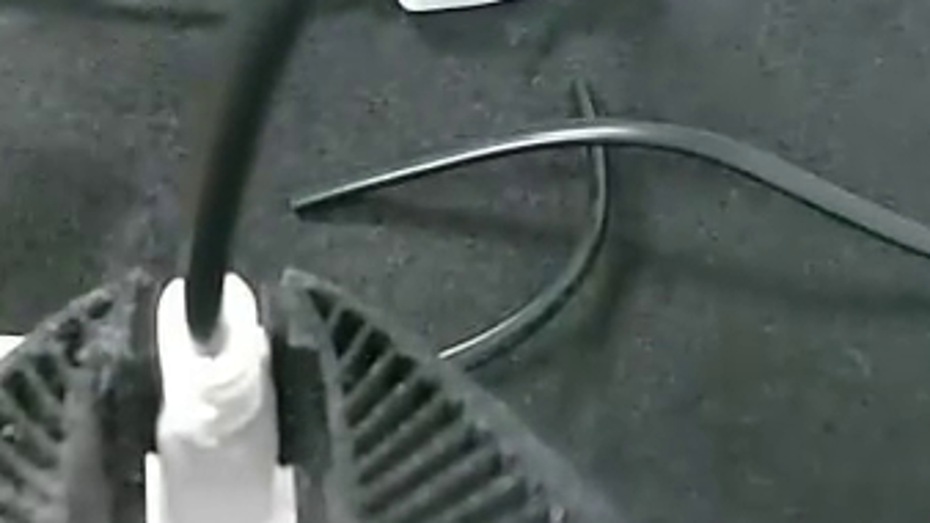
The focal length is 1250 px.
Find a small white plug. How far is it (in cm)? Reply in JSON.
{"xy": [221, 496], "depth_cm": 12.6}
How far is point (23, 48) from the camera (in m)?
0.27
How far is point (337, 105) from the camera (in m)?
0.25
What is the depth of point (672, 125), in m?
0.23
